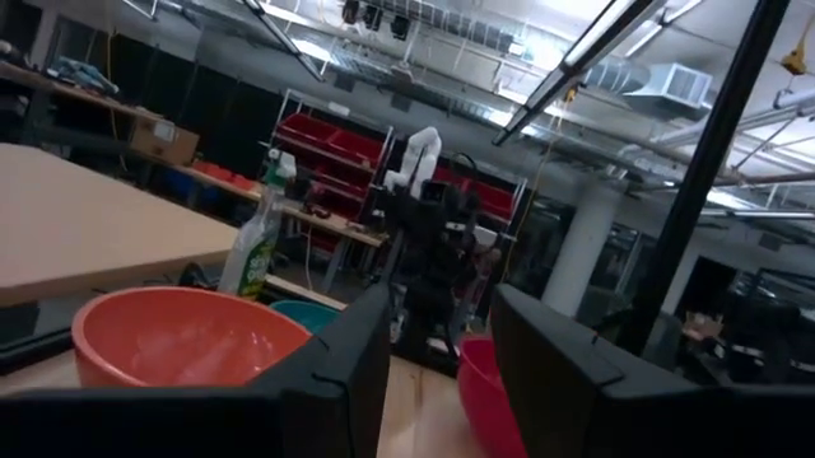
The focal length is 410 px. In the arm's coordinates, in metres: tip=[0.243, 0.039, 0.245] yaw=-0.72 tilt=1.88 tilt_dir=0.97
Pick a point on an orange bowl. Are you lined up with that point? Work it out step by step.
Orange bowl: pixel (178, 337)
Going straight down, the gripper lands: below the picture
Error right in the picture ≈ -0.203 m
Error up in the picture ≈ 0.316 m
Picture right, in the arm's axes = (cos(yaw), sin(yaw)) = (cos(-0.72), sin(-0.72)) = (0.752, -0.659)
Picture up, in the arm's axes = (-sin(yaw), cos(yaw)) = (0.659, 0.752)
Move = error right * picture right + error up * picture up = -0.203 * (0.752, -0.659) + 0.316 * (0.659, 0.752) = (0.056, 0.371) m
Goal = tip + move = (0.243, 0.039) + (0.056, 0.371) = (0.299, 0.410) m
Distance to move = sqrt(0.056^2 + 0.371^2) = 0.375 m
Lined up (within 0.02 m)? 0.375 >= 0.02, so no
